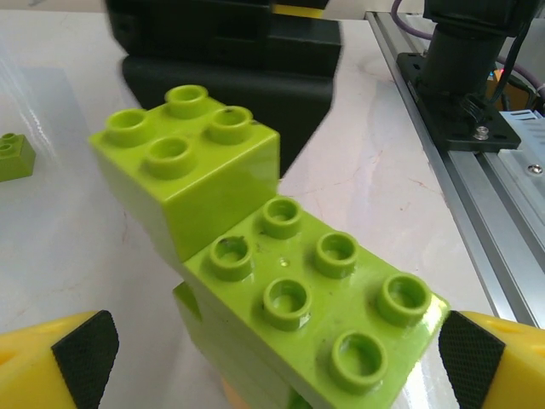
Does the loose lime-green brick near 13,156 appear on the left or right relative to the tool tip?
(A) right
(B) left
(B) left
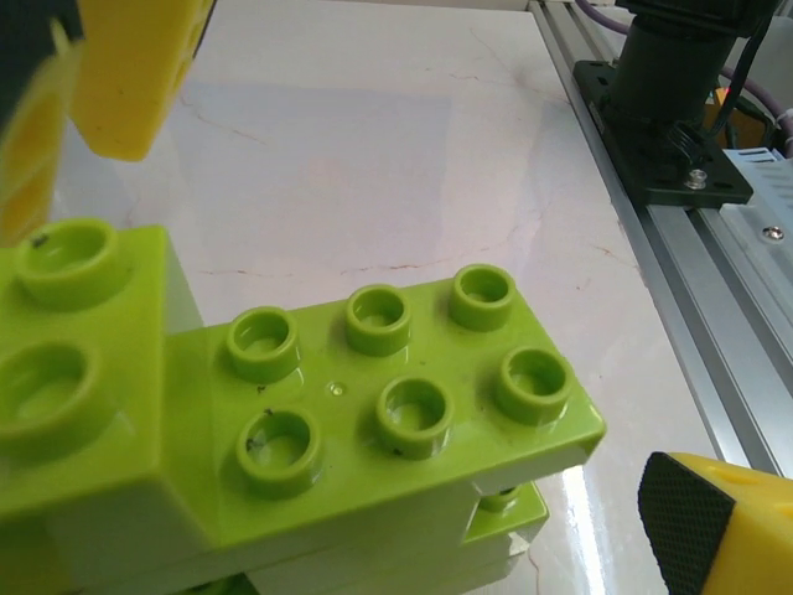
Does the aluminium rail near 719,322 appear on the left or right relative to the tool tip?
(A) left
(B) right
(B) right
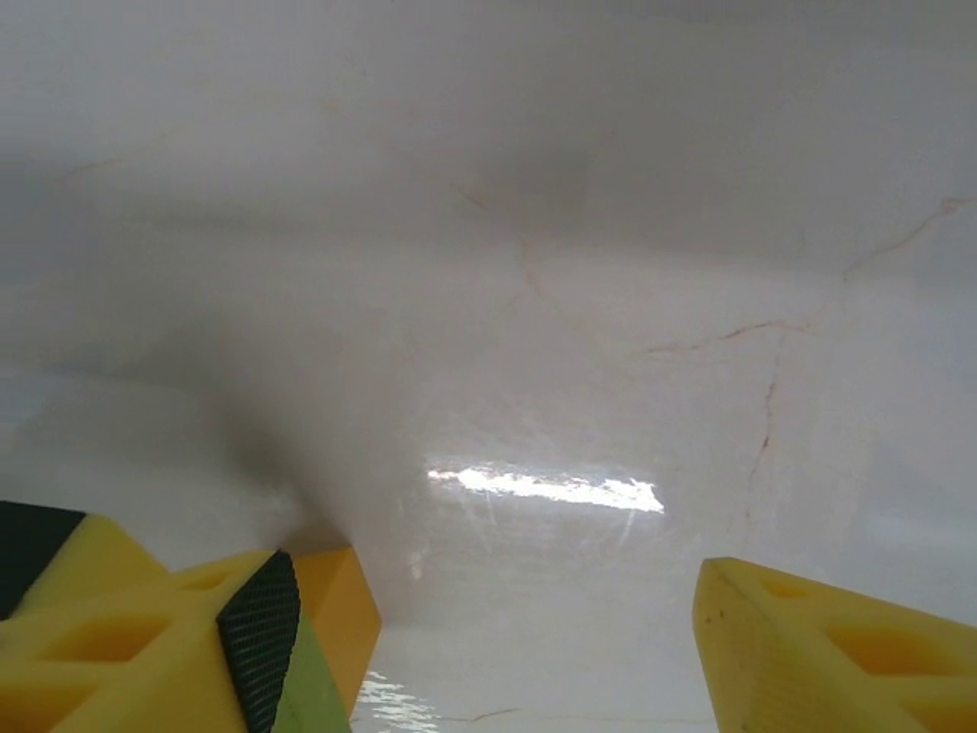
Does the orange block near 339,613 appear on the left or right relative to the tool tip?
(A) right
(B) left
(B) left
